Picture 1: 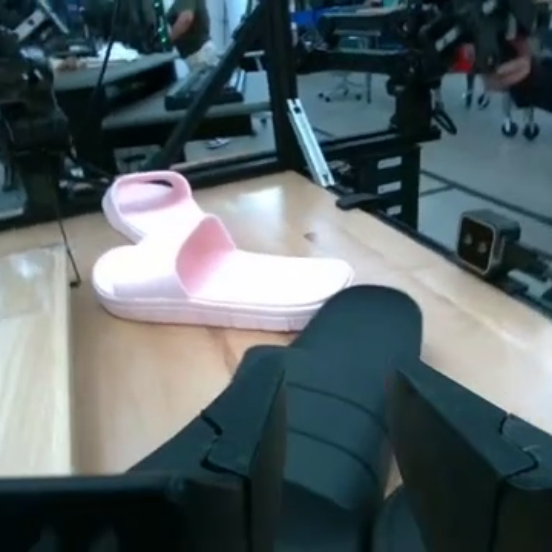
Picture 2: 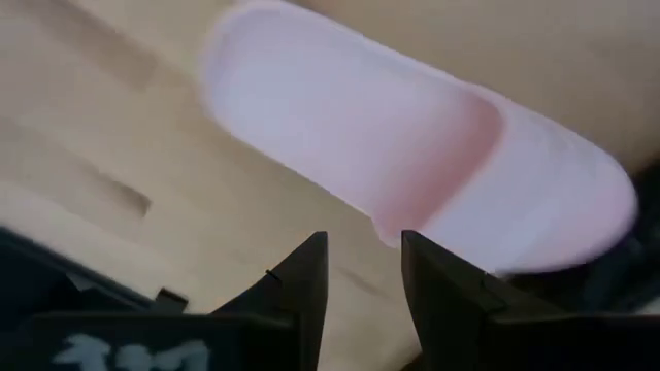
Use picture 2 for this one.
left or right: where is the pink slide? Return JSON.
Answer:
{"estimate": "right"}
